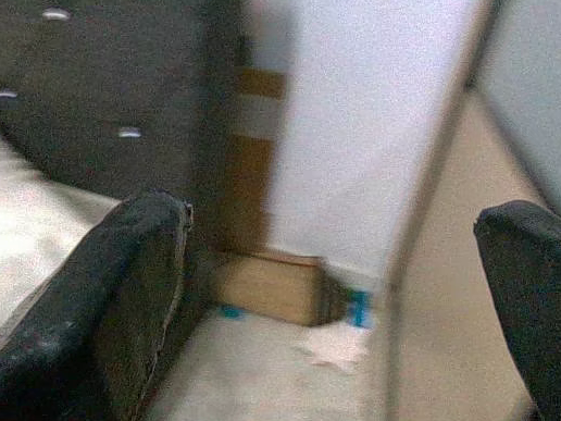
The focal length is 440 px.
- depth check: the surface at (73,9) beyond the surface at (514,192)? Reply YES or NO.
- YES.
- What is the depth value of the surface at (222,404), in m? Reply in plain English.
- The surface at (222,404) appears at a camera distance of 0.974m.
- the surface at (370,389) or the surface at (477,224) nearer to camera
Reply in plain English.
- The surface at (370,389) and the surface at (477,224) differ in depth, and the closer of them is the surface at (477,224).
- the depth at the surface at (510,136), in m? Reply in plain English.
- Judging by eye, the surface at (510,136) is 0.655m from the camera.
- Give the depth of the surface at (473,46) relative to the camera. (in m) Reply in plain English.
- From the viewpoint of this photo, the surface at (473,46) is 0.956m away.
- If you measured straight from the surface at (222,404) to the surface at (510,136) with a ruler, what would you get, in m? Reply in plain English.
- The estimated distance from the surface at (510,136) to the surface at (222,404) is 0.776m.
